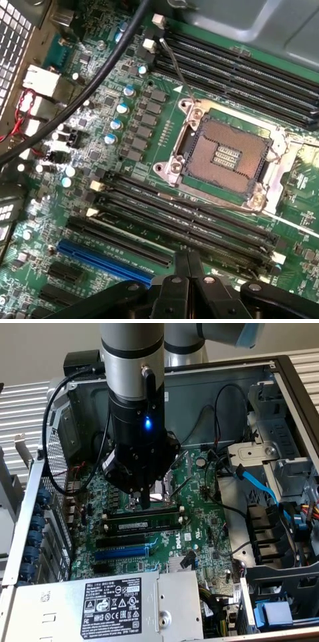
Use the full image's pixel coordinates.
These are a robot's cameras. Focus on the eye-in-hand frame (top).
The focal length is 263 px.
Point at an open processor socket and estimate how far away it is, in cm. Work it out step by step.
Location: (224, 155)
Edge pixels: (178, 139), (281, 177)
Span in the image = √((281 - 178)² + (177 - 139)²) = 110 px
Actual span ≈ 8.5 cm
Depth = focal length · actual span / span in the image = 263 · 8.5 / 110 = 20.3 cm
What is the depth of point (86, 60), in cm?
21.6
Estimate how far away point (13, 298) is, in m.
0.218
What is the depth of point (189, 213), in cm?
21.3
